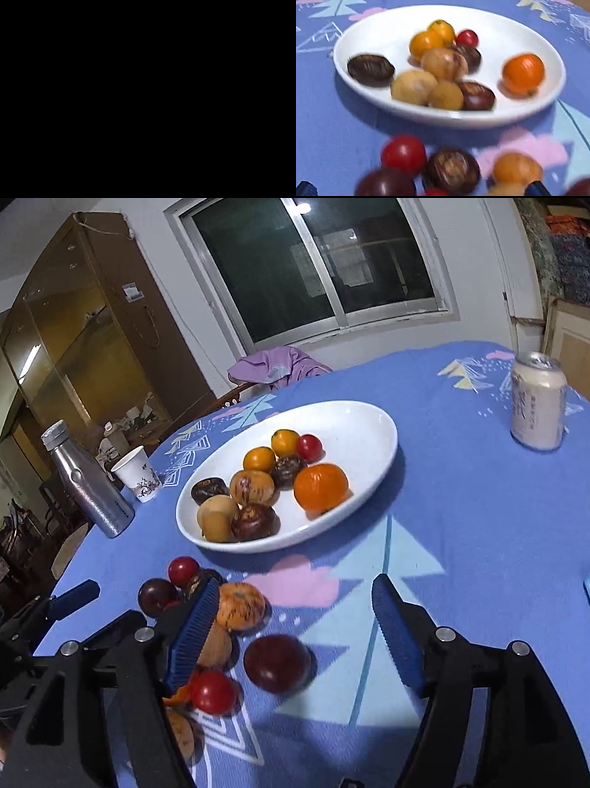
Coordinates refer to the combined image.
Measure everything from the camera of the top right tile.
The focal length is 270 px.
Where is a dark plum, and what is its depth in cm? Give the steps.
Position in the image: (385, 195)
Opposite edges: (354, 195), (415, 195)
Apparent size = 415 − 354 = 61 px
Actual size ≈ 3.7 cm
Depth = focal length × actual size / apparent size = 270 × 3.7 / 61 = 16.4 cm
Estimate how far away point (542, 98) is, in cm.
23.5
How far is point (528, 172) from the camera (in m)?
0.163
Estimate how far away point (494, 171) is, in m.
0.175
